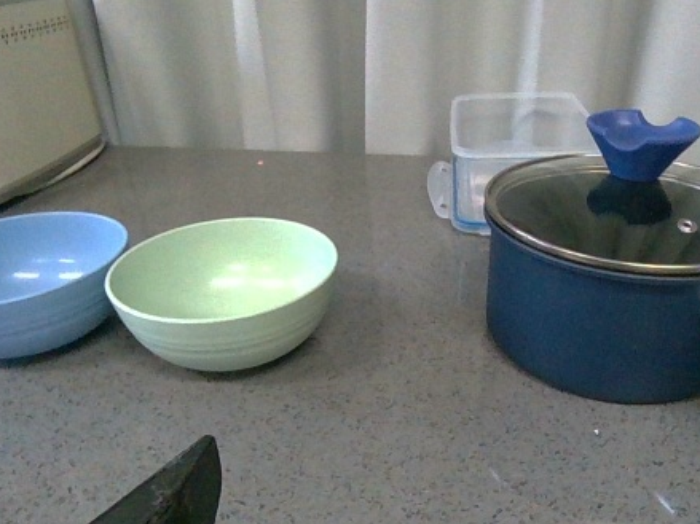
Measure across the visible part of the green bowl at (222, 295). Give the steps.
Physical size ≈ 12.3 cm
Edges: (107, 294), (329, 294)
Size in the image = 329 − 107 = 222 px
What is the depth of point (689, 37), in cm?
64.5
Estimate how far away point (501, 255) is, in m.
0.365
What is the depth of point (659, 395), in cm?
34.7
